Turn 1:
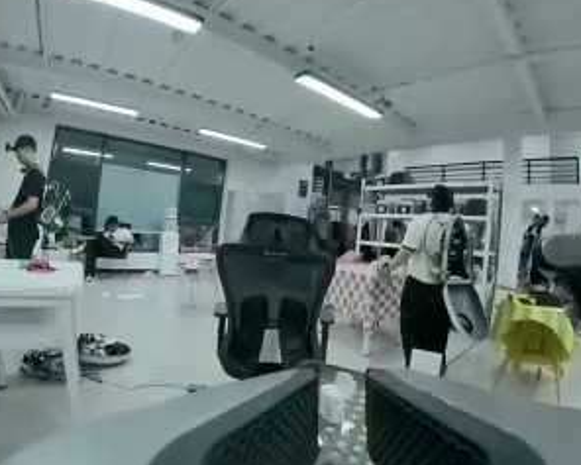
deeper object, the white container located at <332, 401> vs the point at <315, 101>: point at <315, 101>
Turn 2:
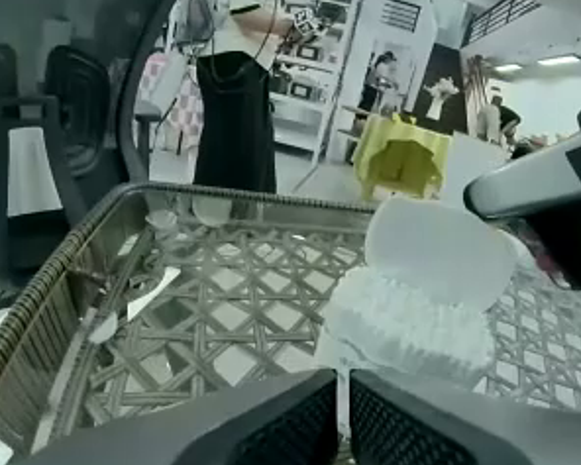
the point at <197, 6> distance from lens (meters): 1.0
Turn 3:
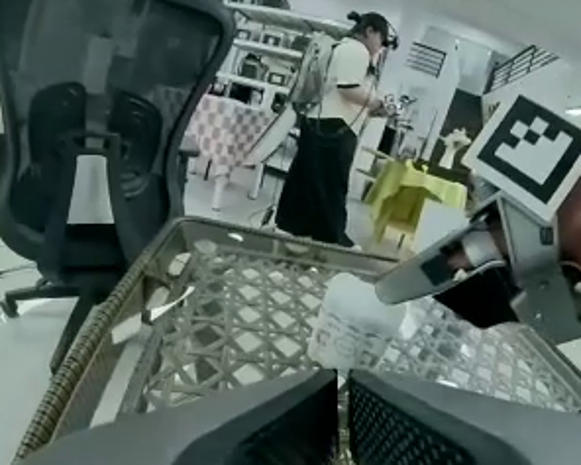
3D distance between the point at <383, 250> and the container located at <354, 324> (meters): 2.1
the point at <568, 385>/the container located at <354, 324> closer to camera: container located at <354, 324>
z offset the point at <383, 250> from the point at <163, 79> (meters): 1.7
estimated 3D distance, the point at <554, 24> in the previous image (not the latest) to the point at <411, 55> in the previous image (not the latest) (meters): 2.3
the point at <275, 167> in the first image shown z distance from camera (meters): 5.8
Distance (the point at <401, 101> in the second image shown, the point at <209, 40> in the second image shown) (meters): 4.3
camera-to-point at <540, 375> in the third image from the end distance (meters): 1.8
